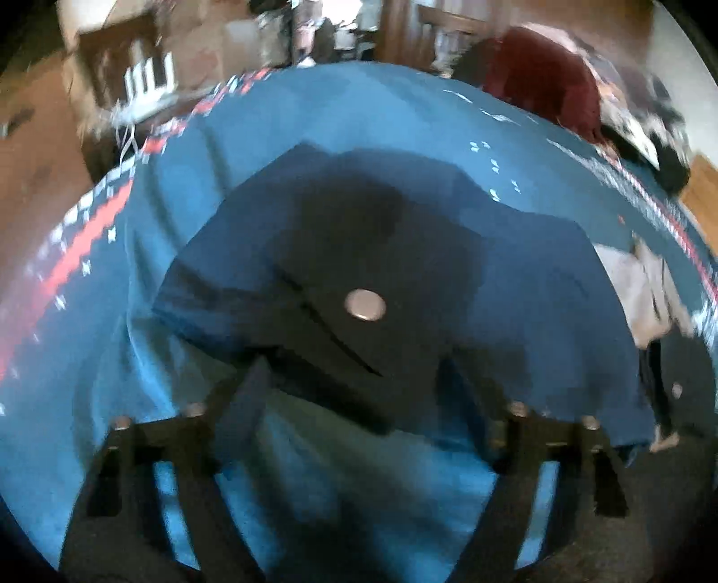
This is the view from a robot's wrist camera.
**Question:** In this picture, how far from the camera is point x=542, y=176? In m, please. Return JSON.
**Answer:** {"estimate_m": 0.292}

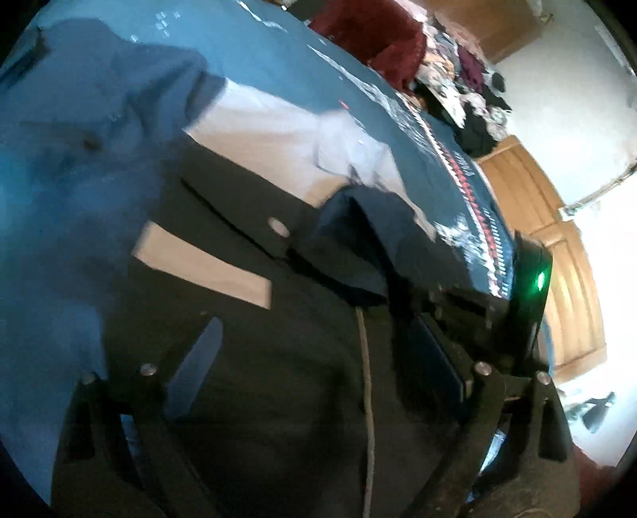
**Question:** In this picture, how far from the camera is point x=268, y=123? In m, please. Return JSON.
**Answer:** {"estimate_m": 0.230}

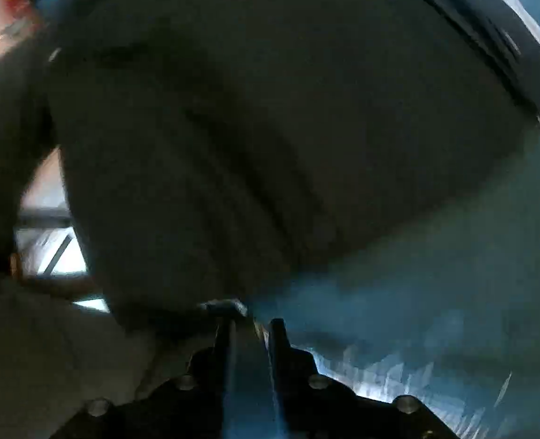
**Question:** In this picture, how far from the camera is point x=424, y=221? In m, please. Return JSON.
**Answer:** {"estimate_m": 0.158}

